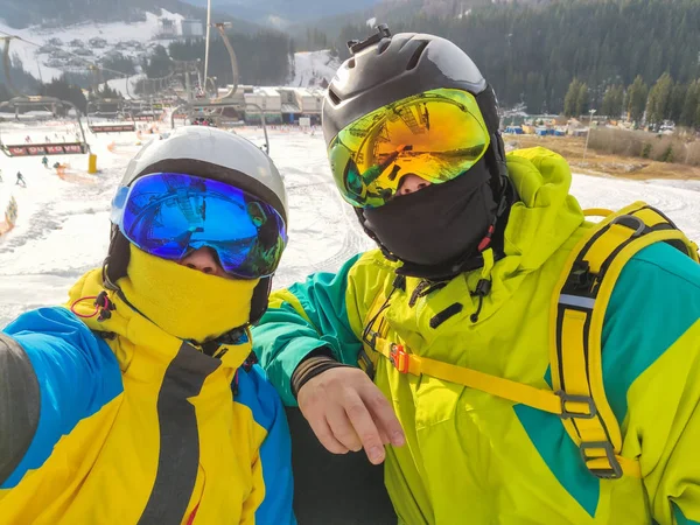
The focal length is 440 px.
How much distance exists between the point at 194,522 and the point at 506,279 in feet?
3.98

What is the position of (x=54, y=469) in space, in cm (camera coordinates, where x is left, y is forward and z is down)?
(82, 123, 57)

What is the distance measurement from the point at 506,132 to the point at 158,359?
53.4m

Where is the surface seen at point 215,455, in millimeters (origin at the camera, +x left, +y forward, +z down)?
(438, 1445, 627)

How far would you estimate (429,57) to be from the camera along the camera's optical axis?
158 centimetres

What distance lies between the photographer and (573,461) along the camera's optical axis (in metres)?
1.19

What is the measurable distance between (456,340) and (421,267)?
29 centimetres

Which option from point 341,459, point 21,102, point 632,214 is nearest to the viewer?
point 632,214

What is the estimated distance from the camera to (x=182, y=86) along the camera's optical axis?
60.9m

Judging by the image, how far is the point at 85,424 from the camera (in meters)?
1.31

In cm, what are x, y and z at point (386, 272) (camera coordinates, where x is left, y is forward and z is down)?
(-15, 185, 4)

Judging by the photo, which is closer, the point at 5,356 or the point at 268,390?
the point at 5,356

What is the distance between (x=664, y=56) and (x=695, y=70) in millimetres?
6534

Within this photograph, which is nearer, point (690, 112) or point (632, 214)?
point (632, 214)

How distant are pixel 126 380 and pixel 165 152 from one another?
2.91 feet

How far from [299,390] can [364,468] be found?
1.94 feet

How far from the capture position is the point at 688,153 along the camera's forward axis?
2906 cm

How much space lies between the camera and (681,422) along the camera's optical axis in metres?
1.05

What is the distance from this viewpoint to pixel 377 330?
5.69ft

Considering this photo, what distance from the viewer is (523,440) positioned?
1.24 metres

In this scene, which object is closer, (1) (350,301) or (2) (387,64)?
(2) (387,64)

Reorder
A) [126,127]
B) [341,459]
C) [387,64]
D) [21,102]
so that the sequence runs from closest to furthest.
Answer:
[387,64] < [341,459] < [21,102] < [126,127]

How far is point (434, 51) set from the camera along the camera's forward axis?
62.7 inches
